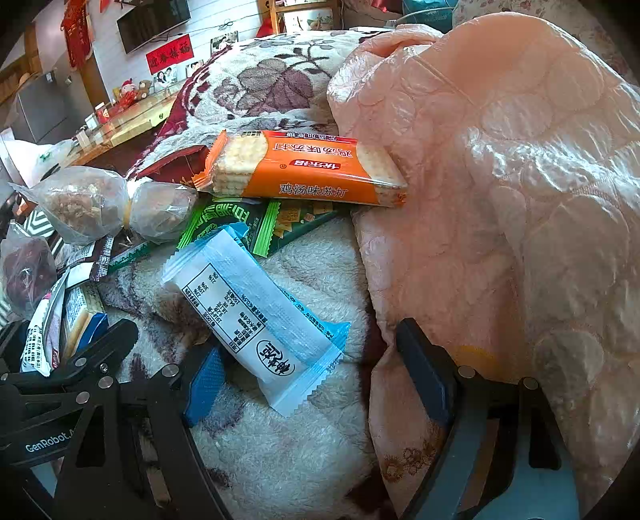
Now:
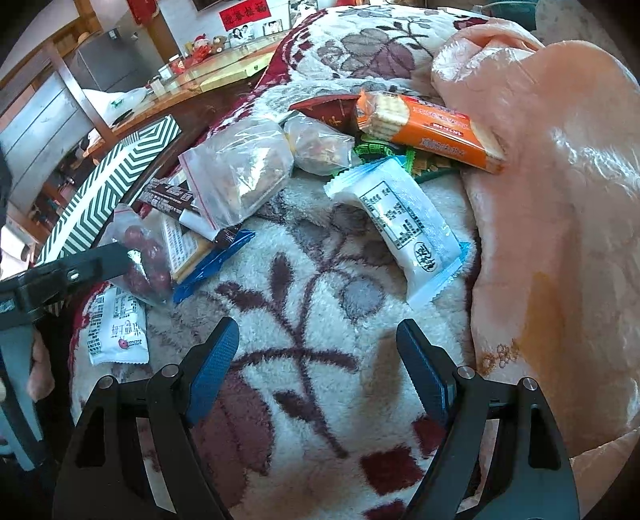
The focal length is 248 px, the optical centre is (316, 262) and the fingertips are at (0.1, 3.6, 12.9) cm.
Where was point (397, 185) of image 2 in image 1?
[227, 267]
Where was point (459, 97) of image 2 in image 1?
[350, 117]
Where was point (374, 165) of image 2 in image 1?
[203, 241]
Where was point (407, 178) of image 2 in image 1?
[241, 255]
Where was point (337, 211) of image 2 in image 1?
[182, 302]
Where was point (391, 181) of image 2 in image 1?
[220, 263]
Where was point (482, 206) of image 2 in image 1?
[375, 259]
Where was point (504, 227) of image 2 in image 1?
[409, 282]
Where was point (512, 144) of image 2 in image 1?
[415, 163]
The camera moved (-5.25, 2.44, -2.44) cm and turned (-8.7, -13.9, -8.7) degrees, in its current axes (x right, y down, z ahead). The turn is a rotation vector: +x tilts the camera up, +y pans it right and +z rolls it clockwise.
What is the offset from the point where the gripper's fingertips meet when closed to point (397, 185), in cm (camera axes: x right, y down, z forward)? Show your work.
In image 1: (227, 267)
Lens distortion: too large to triangulate
Estimated depth ≈ 11.6 cm
Right of the camera ≈ 4.1 cm
Down from the camera ≈ -3.8 cm
Offset = (right, down, depth) - fingertips = (4.1, -3.8, 11.6) - (0.1, 3.6, 12.9) = (4.0, -7.4, -1.3) cm
Between the fingers? no
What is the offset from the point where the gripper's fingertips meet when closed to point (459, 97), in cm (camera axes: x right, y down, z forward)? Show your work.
In image 1: (350, 117)
Lens distortion: too large to triangulate
Estimated depth ≈ 17.8 cm
Right of the camera ≈ 14.6 cm
Down from the camera ≈ -16.8 cm
Offset = (right, down, depth) - fingertips = (14.6, -16.8, 17.8) - (0.1, 3.6, 12.9) = (14.5, -20.4, 4.9) cm
Between the fingers? no
